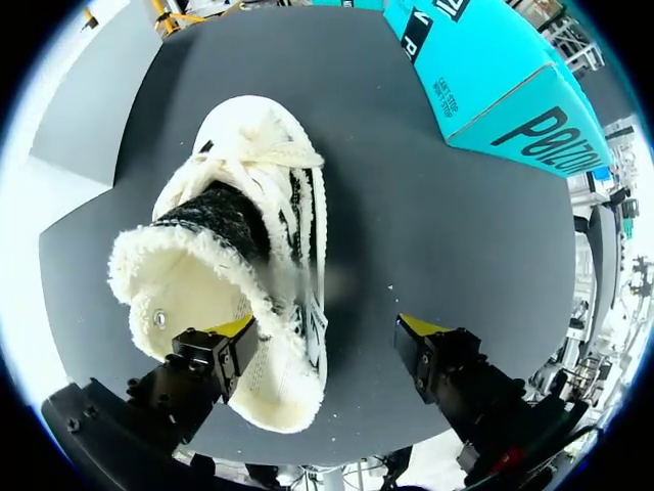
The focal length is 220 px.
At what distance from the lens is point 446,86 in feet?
0.499

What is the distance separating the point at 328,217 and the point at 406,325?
0.106m

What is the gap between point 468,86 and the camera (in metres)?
0.123

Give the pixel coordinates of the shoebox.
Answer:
(492, 73)

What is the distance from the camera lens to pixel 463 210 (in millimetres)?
187

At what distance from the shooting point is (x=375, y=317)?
0.174m

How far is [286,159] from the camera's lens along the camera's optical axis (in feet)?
0.343

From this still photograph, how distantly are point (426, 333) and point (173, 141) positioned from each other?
26.2 centimetres

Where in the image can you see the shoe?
(254, 276)

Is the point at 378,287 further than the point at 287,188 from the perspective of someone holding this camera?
Yes

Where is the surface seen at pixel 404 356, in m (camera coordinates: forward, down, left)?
(0.093, 0.057, -0.038)

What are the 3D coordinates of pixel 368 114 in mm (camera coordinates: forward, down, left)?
(180, -125, -39)

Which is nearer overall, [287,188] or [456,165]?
[287,188]

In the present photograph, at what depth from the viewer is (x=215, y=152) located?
85 mm

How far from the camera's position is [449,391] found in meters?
0.052

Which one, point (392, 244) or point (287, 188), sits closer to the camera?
point (287, 188)

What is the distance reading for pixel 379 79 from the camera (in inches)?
7.25

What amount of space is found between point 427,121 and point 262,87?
17.8cm

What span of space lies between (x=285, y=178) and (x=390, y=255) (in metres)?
0.113
